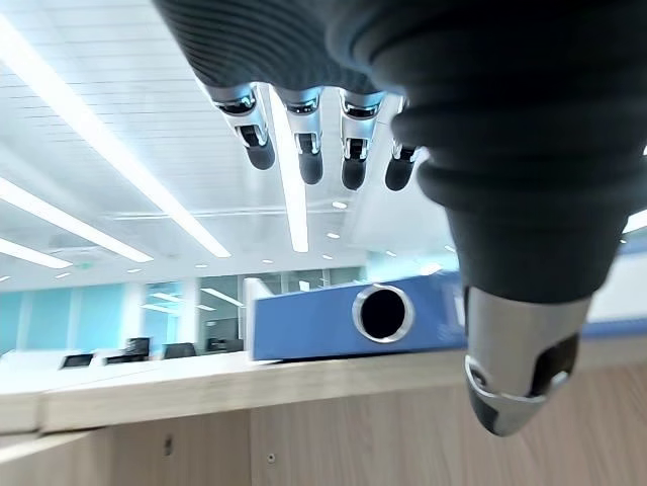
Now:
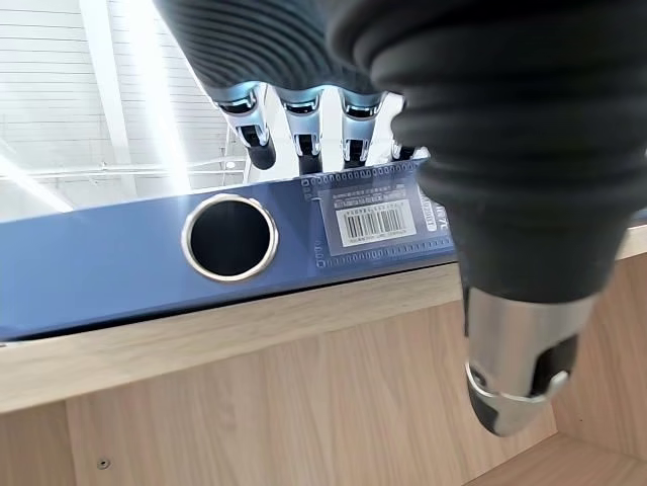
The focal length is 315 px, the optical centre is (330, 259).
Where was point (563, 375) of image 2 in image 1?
on the gripper
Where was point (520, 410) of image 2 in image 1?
on the gripper
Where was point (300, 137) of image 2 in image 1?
on the gripper
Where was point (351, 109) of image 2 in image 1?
on the gripper
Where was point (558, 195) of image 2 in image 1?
on the gripper
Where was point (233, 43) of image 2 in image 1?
on the gripper
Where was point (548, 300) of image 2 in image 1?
on the gripper
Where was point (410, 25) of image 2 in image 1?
on the gripper
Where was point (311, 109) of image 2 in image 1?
on the gripper
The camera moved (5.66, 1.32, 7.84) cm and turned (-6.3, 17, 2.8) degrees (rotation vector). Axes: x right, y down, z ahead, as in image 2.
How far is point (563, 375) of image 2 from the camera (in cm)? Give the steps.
In image 1: it moves with the camera, so can't triangulate
Depth by eye ≈ 6.8 cm
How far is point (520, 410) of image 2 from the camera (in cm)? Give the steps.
In image 1: it moves with the camera, so can't triangulate
Depth by eye ≈ 7.6 cm
